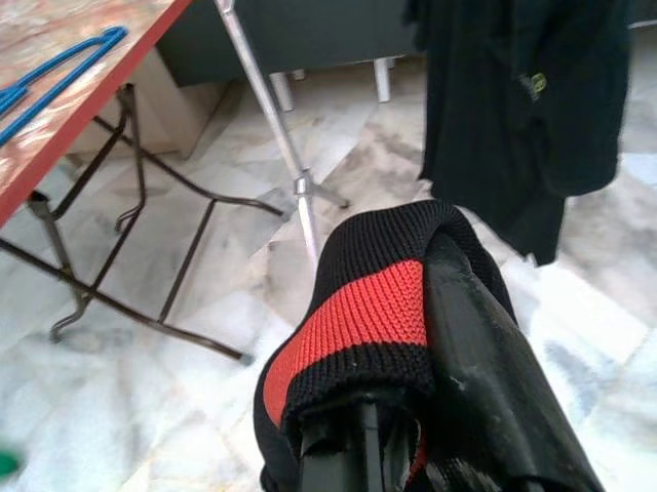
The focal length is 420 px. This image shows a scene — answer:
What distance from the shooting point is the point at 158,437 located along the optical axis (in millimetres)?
930

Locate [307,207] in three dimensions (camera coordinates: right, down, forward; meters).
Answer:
(-0.046, -0.069, 0.885)

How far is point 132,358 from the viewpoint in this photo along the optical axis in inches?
42.11

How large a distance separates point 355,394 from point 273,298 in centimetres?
103.4

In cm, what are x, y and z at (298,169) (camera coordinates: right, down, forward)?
(-6.4, -14.6, 86.2)

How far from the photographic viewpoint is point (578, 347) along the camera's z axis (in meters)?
0.841

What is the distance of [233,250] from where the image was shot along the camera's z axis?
122.1 centimetres

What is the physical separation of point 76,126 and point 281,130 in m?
0.393

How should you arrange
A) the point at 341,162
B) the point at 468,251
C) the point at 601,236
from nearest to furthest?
the point at 468,251 < the point at 601,236 < the point at 341,162

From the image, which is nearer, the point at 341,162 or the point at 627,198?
the point at 627,198

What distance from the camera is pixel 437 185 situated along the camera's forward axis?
36.23 inches

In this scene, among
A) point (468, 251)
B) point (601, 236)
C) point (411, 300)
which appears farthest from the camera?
point (601, 236)

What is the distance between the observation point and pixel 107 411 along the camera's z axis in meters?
0.994

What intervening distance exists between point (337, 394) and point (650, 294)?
1058 mm

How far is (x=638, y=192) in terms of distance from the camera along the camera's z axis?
3.414 ft

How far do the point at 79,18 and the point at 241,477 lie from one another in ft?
2.962

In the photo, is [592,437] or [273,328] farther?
[273,328]

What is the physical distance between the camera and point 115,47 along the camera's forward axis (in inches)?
22.22

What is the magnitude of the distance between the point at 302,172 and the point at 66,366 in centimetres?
83.6

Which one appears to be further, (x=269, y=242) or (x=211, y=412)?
(x=269, y=242)

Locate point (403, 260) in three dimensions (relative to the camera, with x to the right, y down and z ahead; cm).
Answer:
(1.2, 0.3, 6.8)

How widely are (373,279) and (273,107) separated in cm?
75.1

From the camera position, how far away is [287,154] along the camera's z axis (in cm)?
83.6
